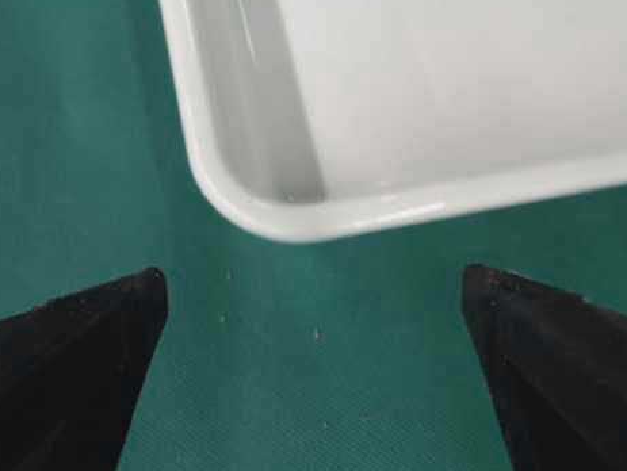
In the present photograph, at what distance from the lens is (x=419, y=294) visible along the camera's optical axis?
0.281 m

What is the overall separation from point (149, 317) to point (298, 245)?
0.142 m

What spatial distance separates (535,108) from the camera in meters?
0.305

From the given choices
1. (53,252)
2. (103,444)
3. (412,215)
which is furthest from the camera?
(53,252)

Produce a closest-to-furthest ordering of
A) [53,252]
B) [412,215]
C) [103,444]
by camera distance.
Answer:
1. [103,444]
2. [412,215]
3. [53,252]

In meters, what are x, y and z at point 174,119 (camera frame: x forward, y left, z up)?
(0.300, 0.047, 0.039)

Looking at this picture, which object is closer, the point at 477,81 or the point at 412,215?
the point at 412,215

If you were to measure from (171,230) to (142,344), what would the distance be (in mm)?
146

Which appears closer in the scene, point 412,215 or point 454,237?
point 412,215

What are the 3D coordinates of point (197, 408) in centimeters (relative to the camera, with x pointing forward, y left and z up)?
(26.5, 3.5, -5.2)

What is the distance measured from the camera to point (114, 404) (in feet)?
0.429

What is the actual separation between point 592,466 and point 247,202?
0.472 ft

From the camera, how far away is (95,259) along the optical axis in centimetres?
28.1

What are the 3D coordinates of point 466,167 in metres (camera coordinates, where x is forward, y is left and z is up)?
(0.296, -0.051, 0.023)

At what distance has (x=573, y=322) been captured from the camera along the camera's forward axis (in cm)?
11.4

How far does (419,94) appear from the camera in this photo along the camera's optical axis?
30.5 cm

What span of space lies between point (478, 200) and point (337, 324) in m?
0.060

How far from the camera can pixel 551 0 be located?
321 mm

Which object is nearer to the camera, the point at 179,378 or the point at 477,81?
the point at 179,378

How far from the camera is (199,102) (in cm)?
25.5

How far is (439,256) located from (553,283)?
38 mm

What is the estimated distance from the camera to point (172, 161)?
0.294 meters

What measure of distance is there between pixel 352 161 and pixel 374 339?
0.199 feet
